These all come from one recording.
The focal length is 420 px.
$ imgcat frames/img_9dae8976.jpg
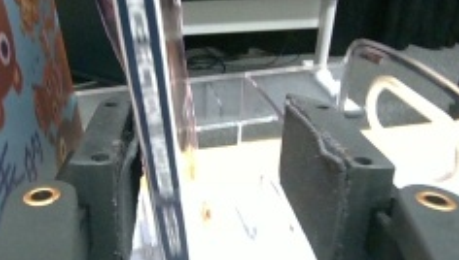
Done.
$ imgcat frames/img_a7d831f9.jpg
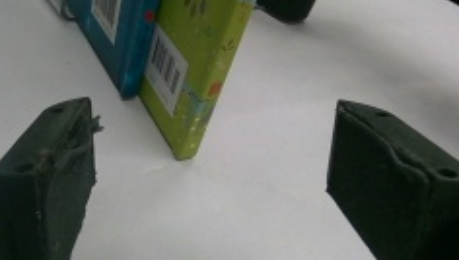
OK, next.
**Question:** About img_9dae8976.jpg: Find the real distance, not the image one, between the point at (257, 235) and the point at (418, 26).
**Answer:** 88.8 inches

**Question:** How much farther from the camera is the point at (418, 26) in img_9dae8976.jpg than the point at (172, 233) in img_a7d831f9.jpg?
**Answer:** 83.3 inches

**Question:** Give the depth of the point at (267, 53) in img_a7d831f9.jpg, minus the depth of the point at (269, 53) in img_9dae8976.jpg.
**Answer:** -74.6 inches

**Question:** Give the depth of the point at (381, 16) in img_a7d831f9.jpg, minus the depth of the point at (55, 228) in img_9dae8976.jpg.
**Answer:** 16.4 inches

